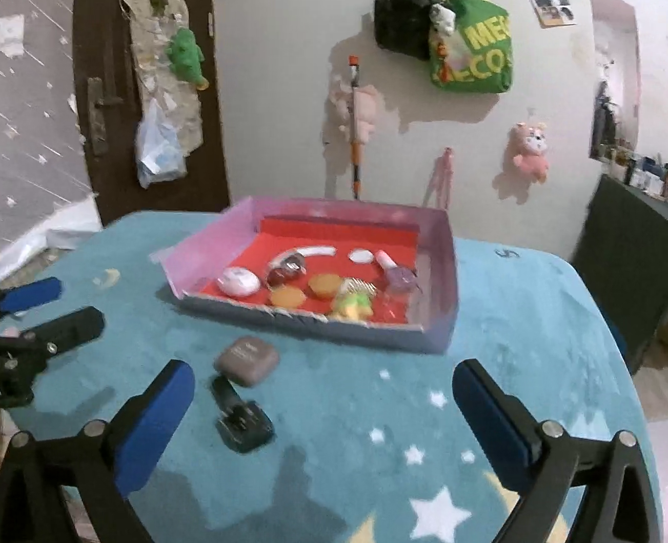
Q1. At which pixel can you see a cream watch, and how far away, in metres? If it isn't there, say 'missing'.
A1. missing

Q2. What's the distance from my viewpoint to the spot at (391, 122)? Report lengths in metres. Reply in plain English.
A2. Roughly 1.198 metres.

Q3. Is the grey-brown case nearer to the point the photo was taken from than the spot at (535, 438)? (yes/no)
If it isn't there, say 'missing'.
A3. No

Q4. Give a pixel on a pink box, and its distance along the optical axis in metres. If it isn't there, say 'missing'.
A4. (321, 326), 0.294 metres

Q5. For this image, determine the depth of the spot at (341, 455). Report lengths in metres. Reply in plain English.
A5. It's 0.205 metres away.

